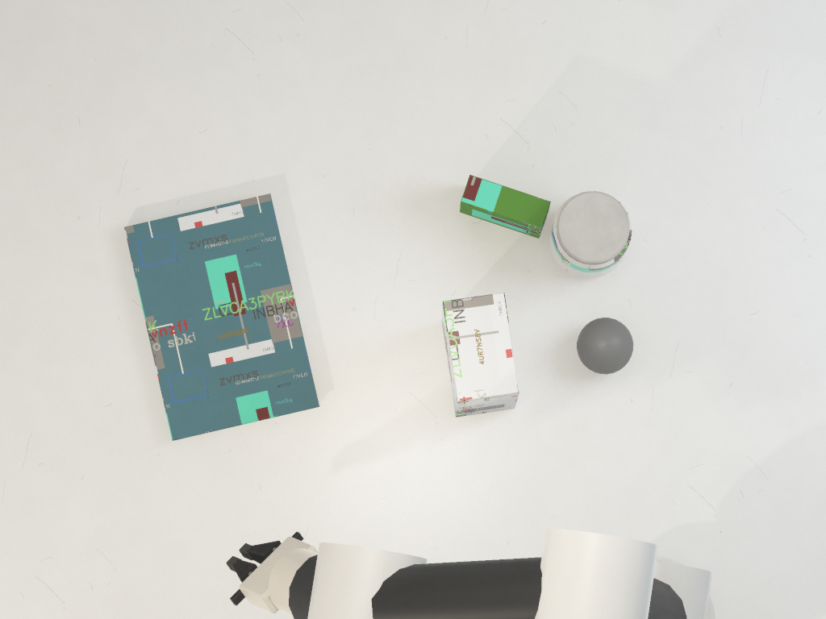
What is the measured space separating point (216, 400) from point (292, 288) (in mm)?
138

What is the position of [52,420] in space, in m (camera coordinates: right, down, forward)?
(-0.363, 0.112, 3.411)

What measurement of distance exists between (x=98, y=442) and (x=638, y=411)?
0.54m

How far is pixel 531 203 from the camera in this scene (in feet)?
11.04

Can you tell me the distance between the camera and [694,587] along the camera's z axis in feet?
10.69

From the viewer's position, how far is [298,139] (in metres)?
3.44

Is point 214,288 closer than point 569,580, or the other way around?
point 569,580

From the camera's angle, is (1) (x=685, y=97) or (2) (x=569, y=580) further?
(1) (x=685, y=97)

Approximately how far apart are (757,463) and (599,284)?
240mm

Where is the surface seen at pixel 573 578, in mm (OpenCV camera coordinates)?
(140, 236, 2968)

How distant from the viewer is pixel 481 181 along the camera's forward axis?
3367mm

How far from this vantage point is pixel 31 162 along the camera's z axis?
344.3cm

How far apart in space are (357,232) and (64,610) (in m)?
0.48

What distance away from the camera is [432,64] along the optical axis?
3.45 meters

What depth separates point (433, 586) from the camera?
10.031 ft

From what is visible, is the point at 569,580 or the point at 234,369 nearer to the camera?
the point at 569,580

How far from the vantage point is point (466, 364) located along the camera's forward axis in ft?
10.65

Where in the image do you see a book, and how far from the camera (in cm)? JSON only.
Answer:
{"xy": [221, 317], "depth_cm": 341.0}

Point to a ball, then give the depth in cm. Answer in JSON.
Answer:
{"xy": [605, 346], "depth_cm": 336.2}
